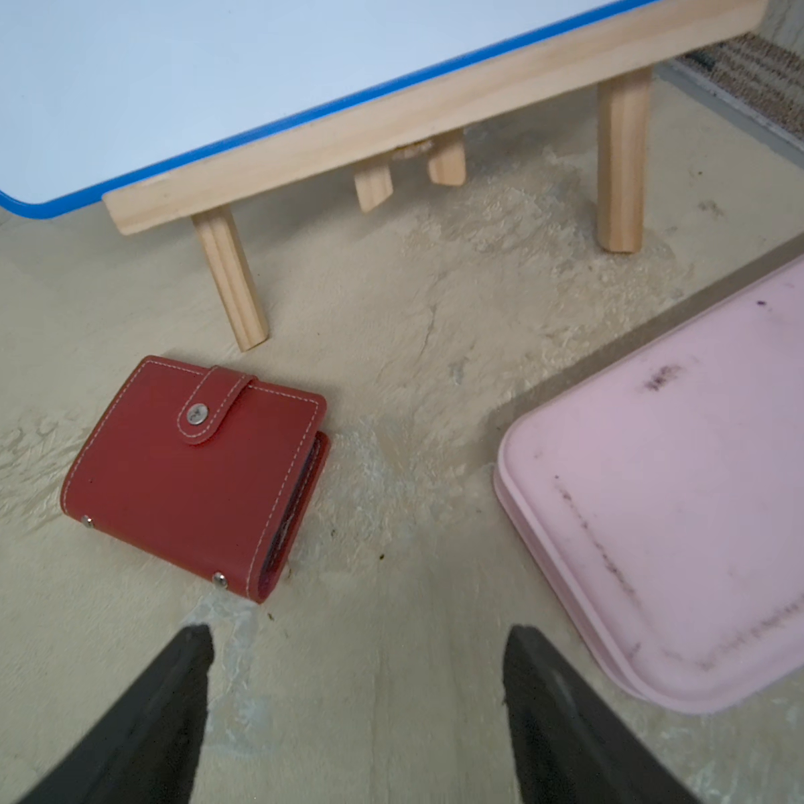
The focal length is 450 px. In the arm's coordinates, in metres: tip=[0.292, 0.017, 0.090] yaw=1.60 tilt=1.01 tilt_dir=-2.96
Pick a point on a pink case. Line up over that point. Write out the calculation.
Pink case: pixel (742, 495)
Where the gripper would land: (410, 667)
Offset right in the picture ≈ 0.104 m
Offset up in the picture ≈ 0.041 m
Picture right, in the arm's axes = (cos(yaw), sin(yaw)) = (cos(1.60), sin(1.60)) = (-0.029, 1.000)
Picture up, in the arm's axes = (-sin(yaw), cos(yaw)) = (-1.000, -0.029)
Move = offset right × picture right + offset up × picture up = 0.104 × (-0.029, 1.000) + 0.041 × (-1.000, -0.029) = (-0.044, 0.103) m
Target = tip + move = (0.292, 0.017) + (-0.044, 0.103) = (0.248, 0.120) m
Distance to move = √((-0.044)² + 0.103²) = 0.112 m
Lined up already (within 0.02 m)? 0.112 ≥ 0.02, so no
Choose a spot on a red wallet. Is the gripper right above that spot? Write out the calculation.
Red wallet: pixel (192, 476)
Where the gripper would land: (410, 667)
Offset right in the picture ≈ -0.086 m
Offset up in the picture ≈ 0.065 m
Picture right, in the arm's axes = (cos(yaw), sin(yaw)) = (cos(1.60), sin(1.60)) = (-0.029, 1.000)
Picture up, in the arm's axes = (-sin(yaw), cos(yaw)) = (-1.000, -0.029)
Move = offset right × picture right + offset up × picture up = -0.086 × (-0.029, 1.000) + 0.065 × (-1.000, -0.029) = (-0.063, -0.088) m
Target = tip + move = (0.292, 0.017) + (-0.063, -0.088) = (0.229, -0.071) m
Distance to move = √((-0.063)² + (-0.088)²) = 0.108 m
Lined up (within 0.02 m)? 0.108 ≥ 0.02, so no
